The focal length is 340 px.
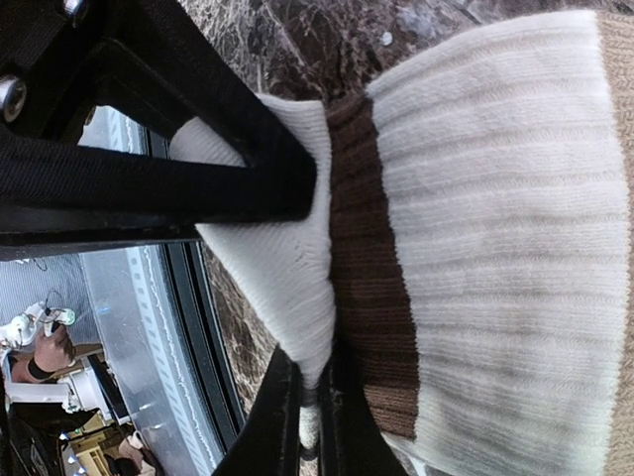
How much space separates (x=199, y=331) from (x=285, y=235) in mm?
118

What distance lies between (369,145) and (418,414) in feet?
0.207

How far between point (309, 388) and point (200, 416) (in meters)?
0.166

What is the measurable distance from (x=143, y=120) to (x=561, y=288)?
9.9cm

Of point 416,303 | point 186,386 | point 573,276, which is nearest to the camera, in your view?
point 573,276

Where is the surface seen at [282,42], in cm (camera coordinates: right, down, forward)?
(-0.7, -5.7, 8.8)

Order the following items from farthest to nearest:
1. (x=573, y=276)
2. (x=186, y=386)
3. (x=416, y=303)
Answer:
(x=186, y=386), (x=416, y=303), (x=573, y=276)

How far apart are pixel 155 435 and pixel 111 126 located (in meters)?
0.371

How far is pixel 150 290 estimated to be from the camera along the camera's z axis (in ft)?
0.666

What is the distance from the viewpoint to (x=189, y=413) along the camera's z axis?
205mm

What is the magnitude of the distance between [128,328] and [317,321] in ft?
0.954

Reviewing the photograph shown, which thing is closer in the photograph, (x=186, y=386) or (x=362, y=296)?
(x=362, y=296)

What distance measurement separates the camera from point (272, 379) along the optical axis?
0.062m

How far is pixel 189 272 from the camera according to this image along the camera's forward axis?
0.161m

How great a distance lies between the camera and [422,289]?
6.4 cm

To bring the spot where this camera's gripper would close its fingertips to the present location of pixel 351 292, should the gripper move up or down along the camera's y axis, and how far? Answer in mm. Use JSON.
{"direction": "up", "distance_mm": 18}

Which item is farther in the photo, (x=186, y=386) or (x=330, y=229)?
(x=186, y=386)

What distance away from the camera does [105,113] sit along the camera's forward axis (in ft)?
0.763

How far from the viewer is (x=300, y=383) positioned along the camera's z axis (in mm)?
68

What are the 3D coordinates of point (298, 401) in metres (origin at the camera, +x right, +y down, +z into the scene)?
(-0.002, 0.032, 0.063)

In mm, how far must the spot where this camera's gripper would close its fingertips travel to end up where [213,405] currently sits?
130

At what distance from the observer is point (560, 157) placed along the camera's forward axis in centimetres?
4.1

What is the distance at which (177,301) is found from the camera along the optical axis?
0.602 ft

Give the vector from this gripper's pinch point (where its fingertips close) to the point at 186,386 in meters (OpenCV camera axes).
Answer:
(-0.078, 0.065, 0.114)

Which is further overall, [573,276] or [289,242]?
[289,242]

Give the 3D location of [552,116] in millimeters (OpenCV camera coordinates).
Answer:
(37, -19, 40)

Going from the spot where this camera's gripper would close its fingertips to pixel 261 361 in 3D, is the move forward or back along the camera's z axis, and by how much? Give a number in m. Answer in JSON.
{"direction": "forward", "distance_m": 0.047}
